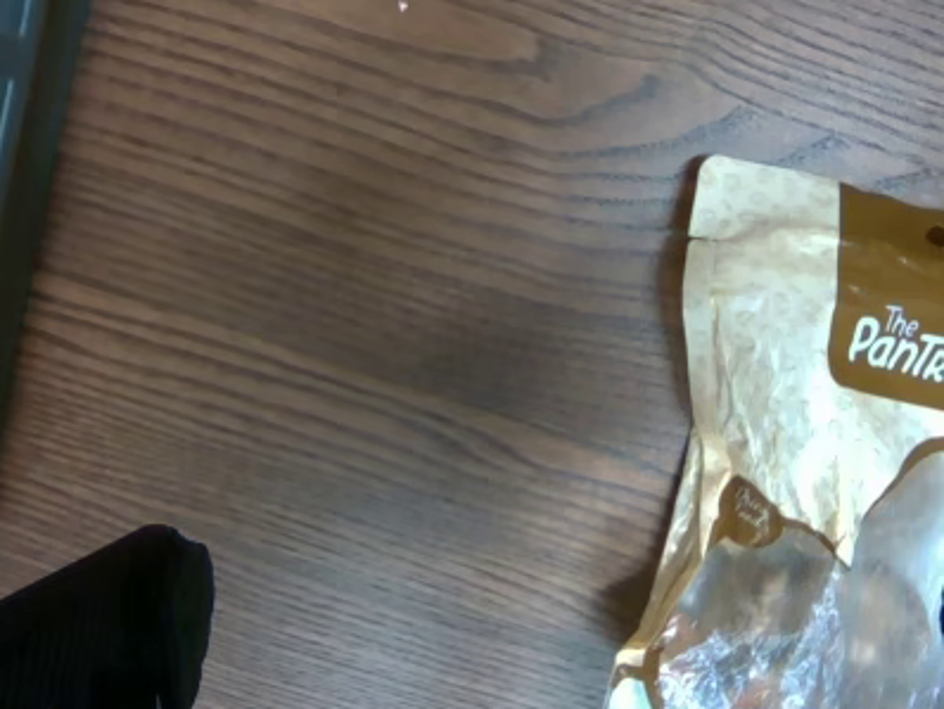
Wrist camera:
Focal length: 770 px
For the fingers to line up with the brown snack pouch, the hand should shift 10.3 cm to the right.
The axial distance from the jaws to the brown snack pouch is 13.0 cm.
